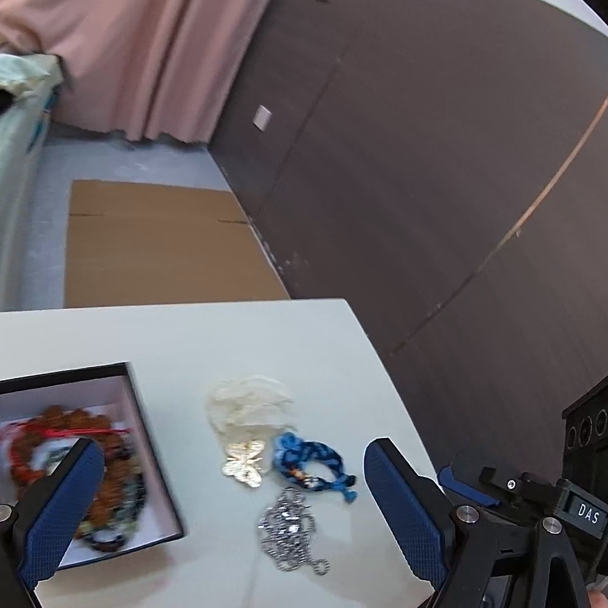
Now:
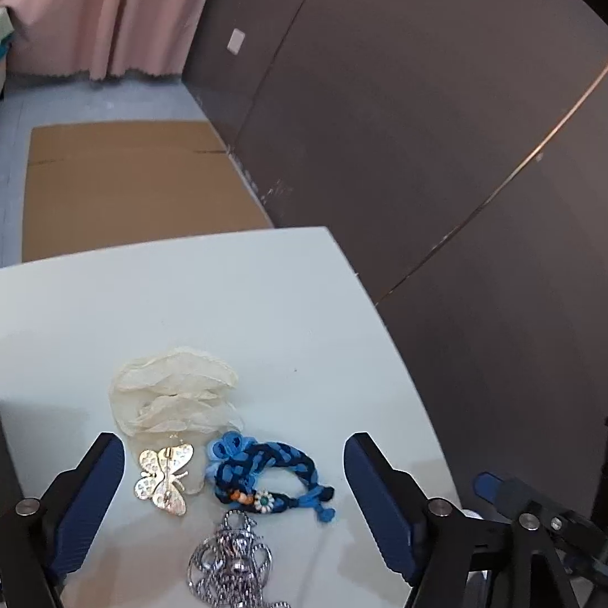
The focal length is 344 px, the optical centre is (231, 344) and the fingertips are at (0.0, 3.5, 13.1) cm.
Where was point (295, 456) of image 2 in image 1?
[329, 452]
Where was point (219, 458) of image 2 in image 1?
[283, 447]
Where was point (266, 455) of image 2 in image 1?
[311, 449]
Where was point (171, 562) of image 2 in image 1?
[248, 523]
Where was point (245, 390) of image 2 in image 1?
[295, 407]
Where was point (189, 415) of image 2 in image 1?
[266, 417]
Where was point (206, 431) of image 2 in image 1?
[276, 428]
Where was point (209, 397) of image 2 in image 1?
[275, 408]
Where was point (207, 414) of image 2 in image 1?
[276, 417]
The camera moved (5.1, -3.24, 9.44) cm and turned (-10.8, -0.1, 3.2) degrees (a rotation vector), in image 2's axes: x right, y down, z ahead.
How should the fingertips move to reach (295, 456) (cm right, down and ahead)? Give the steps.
Same point in image 1: (329, 452)
Lens distortion: small
Corrected for the turn = (329, 452) rotated by (10.8, 0.1, -3.2) degrees = (330, 379)
Parallax in y = 379 − 456 = -77 px
Pixels from centre = 379 − 344 = 35 px
Depth = (focal length × move down − pixels from centre × move ahead) / parallax = (344 × (-3.24) − 35 × 9.44) / (-77) = (-1114.56 − 330.4) / (-77) = -1444.96 / (-77) = 18.8 cm
Right of the camera ≈ 3.6 cm
Down from the camera ≈ 6.4 cm
From the fingertips = (right, down, depth) − fingertips = (3.6, 6.4, 18.8) − (0.0, 3.5, 13.1) = (3.6, 2.9, 5.7) cm
Between the fingers? no
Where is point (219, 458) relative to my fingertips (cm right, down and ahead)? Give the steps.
Same point in image 1: (283, 447)
Lens distortion: small
Corrected for the turn = (283, 447) rotated by (10.8, 0.1, -3.2) degrees = (285, 376)
Parallax in y = 376 − 458 = -82 px
Pixels from centre = 376 − 344 = 32 px
Depth = (focal length × move down − pixels from centre × move ahead) / parallax = (344 × (-3.24) − 32 × 9.44) / (-82) = (-1114.56 − 302.08) / (-82) = -1416.64 / (-82) = 17.3 cm
Right of the camera ≈ -0.7 cm
Down from the camera ≈ 5.9 cm
From the fingertips = (right, down, depth) − fingertips = (-0.7, 5.9, 17.3) − (0.0, 3.5, 13.1) = (-0.7, 2.4, 4.2) cm
Between the fingers? no
